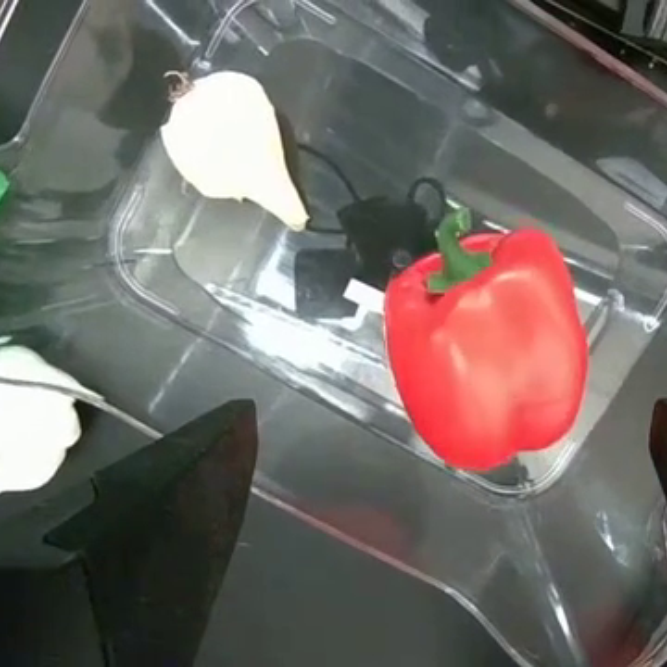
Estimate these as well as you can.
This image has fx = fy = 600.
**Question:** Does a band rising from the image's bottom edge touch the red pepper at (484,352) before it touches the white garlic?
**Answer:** Yes

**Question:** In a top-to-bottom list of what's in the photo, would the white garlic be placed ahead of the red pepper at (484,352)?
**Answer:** Yes

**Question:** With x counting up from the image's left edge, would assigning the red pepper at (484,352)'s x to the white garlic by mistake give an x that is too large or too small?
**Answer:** Too large

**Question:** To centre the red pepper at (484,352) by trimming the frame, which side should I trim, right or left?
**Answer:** Left

